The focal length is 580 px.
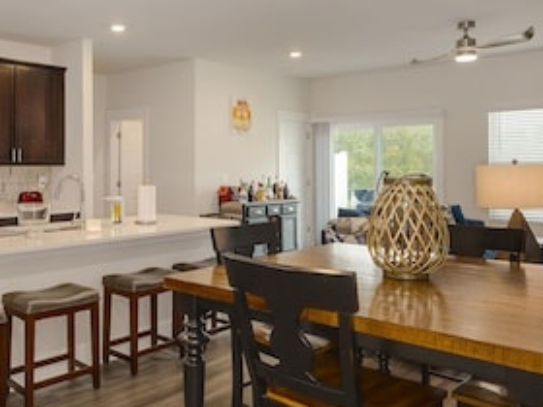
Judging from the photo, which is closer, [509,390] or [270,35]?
[509,390]

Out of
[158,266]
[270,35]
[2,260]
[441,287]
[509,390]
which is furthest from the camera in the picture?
[270,35]

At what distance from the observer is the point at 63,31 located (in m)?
5.32

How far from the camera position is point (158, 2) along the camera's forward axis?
4.44m

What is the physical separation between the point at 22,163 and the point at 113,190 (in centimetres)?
229

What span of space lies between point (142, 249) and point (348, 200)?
5119 mm

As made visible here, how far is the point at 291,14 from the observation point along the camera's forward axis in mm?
4954

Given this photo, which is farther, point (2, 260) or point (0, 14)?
point (0, 14)

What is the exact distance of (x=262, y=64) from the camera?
7347mm

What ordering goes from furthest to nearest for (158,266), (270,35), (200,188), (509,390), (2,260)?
1. (200,188)
2. (270,35)
3. (158,266)
4. (2,260)
5. (509,390)

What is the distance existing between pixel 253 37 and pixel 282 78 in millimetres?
2475

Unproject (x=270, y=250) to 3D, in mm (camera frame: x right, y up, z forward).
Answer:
(-21, -233, 2990)

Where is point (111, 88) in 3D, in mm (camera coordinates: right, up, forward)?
(-2246, 1618, 7791)

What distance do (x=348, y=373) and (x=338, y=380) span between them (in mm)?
328

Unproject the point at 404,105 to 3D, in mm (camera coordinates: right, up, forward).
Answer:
(1705, 1319, 7977)

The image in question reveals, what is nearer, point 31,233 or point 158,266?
point 31,233

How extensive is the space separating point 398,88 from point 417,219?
615 centimetres

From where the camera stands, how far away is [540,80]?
7.08 metres

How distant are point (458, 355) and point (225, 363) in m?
2.62

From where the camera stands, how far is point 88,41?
5.67 m

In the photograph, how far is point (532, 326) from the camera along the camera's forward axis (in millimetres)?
1728

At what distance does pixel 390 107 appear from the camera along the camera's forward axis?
26.5ft

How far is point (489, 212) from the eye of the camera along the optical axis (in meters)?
7.41
